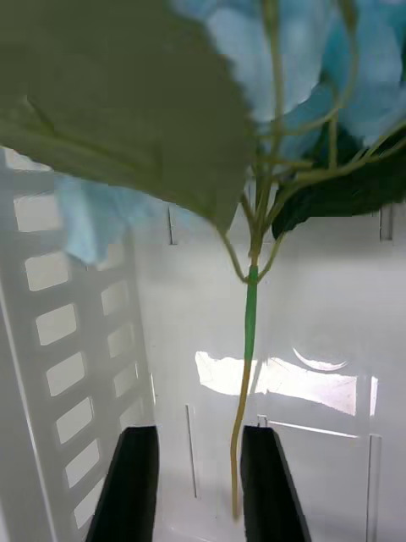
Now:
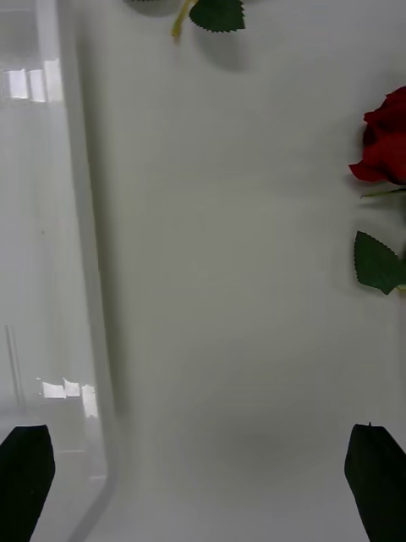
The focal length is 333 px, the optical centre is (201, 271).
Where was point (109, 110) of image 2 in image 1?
out of view
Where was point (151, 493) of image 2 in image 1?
out of view
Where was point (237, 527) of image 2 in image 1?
out of view
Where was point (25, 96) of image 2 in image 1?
out of view
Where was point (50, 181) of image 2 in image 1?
out of view
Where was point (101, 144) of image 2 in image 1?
out of view
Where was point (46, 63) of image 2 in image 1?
out of view
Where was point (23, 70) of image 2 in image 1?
out of view
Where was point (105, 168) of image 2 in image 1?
out of view
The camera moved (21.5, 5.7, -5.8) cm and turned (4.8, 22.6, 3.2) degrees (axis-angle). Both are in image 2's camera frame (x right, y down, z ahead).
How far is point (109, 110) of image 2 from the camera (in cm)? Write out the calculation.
Same point in image 1: out of view, so can't triangulate
Depth ≈ 23.5 cm
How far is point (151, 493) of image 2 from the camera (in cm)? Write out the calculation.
Same point in image 1: out of view, so can't triangulate
Depth ≈ 28.4 cm
